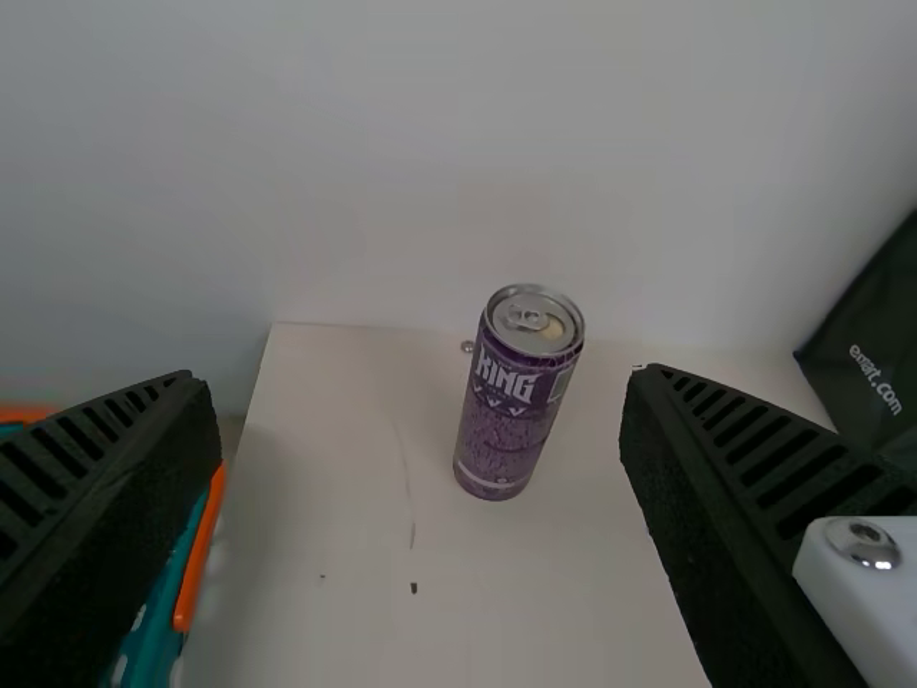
Test: the can located at (530, 328) width greater than 32 mm? (Y/N)
Answer: Y
What's the distance to the can located at (530, 328) from the camera position?
Answer: 298 mm
